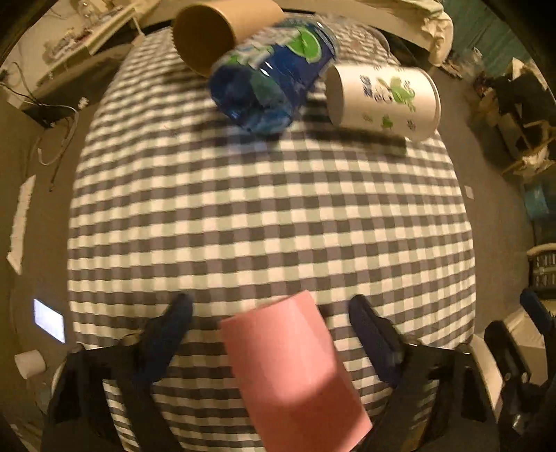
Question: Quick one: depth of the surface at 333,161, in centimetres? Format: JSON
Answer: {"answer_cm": 15.2}

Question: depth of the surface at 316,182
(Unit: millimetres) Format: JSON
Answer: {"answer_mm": 149}

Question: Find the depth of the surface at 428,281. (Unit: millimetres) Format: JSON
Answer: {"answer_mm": 140}

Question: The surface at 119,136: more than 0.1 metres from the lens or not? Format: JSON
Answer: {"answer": true}

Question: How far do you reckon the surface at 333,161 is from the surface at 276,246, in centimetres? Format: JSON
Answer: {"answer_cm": 7.9}

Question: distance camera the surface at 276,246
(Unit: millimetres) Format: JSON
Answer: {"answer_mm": 140}

